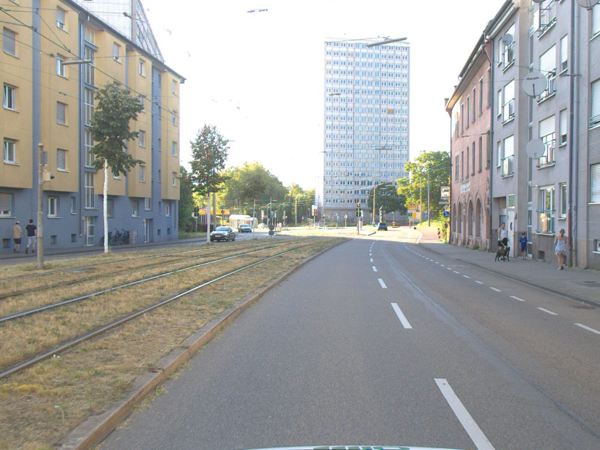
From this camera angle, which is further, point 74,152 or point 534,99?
point 74,152

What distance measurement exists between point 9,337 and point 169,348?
1911mm

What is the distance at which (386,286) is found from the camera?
15437 mm

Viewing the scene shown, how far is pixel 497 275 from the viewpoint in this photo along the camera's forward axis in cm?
2006

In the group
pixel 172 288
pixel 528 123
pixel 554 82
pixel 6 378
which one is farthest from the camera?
pixel 528 123

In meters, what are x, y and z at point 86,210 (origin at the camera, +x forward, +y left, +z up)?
(42.54, 14.73, 0.94)

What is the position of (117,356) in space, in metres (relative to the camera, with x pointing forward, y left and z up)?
(6.40, 1.89, -1.30)

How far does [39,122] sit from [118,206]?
11.8m

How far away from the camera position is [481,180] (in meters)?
38.6

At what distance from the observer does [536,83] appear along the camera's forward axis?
24.7 m

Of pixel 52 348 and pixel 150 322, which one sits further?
pixel 150 322

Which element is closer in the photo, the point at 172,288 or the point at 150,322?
the point at 150,322

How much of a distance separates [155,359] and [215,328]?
80.0 inches

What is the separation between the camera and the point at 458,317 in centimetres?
1014

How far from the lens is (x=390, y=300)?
1230 centimetres

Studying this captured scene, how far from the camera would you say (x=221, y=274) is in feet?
53.1

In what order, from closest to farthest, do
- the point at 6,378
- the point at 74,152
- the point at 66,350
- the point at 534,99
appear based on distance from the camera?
the point at 6,378, the point at 66,350, the point at 534,99, the point at 74,152

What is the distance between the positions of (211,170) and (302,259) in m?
17.6

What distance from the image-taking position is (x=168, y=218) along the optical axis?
192 feet

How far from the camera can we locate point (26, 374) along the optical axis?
5.42 meters

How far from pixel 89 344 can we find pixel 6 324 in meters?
1.85

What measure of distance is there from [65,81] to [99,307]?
32545 mm

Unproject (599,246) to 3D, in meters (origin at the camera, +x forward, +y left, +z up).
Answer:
(20.14, -10.19, -0.69)
